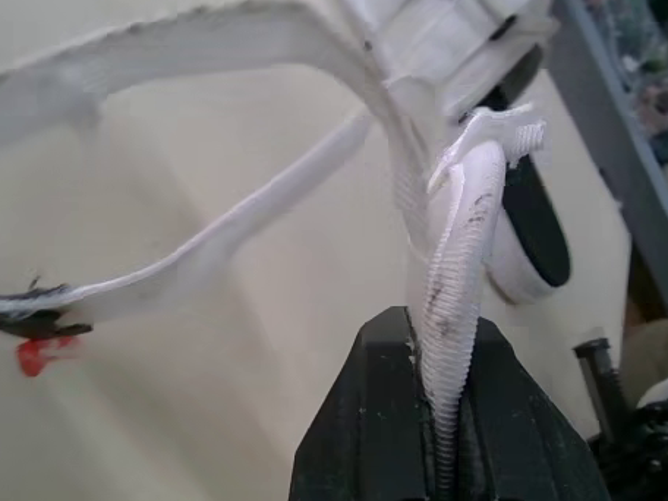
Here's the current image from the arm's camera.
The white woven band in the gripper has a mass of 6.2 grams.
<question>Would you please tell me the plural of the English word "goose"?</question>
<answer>Geese</answer>
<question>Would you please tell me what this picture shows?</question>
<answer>A dark gripper is holding a white fabric band above a pale surface, with more white banding, a small red item and some dark and white objects around it.</answer>
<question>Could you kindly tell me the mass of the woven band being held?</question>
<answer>6.2 grams</answer>
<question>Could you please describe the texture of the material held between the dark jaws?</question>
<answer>It has a ribbed, woven texture with fine ridges running across it.</answer>
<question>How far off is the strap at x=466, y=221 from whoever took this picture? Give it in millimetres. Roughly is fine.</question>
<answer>70</answer>
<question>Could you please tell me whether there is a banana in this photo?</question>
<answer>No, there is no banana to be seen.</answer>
